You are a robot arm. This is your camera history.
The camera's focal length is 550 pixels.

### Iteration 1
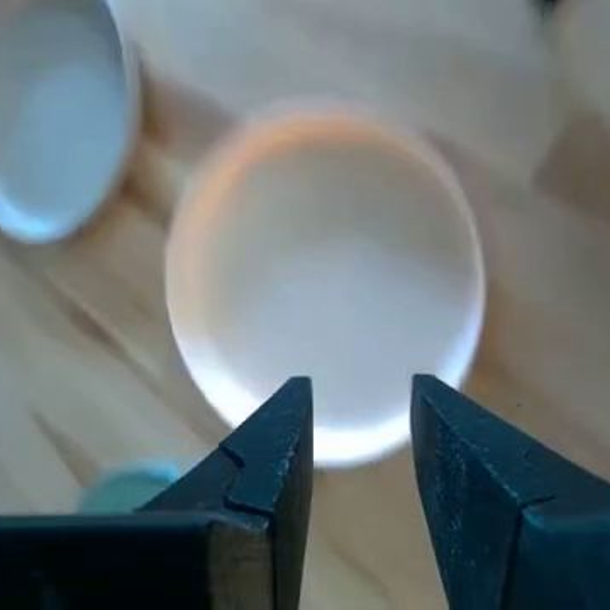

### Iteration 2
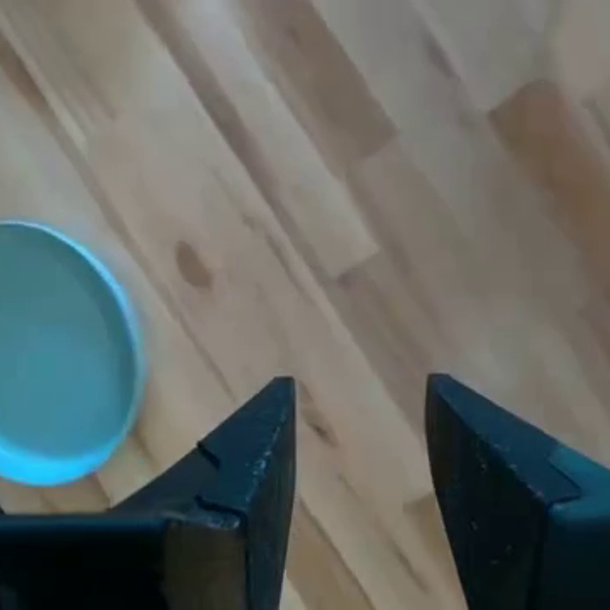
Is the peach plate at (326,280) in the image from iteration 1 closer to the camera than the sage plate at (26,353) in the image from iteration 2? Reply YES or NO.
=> YES
